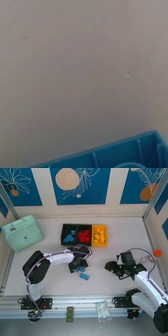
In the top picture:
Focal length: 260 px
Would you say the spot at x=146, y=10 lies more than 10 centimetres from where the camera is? no
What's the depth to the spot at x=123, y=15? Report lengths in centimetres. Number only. 7
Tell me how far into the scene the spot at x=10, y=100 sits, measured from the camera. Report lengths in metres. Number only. 0.08
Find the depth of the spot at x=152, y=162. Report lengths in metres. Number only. 0.09
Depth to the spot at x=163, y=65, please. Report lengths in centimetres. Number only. 8
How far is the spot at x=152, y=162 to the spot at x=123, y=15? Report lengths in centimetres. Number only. 5
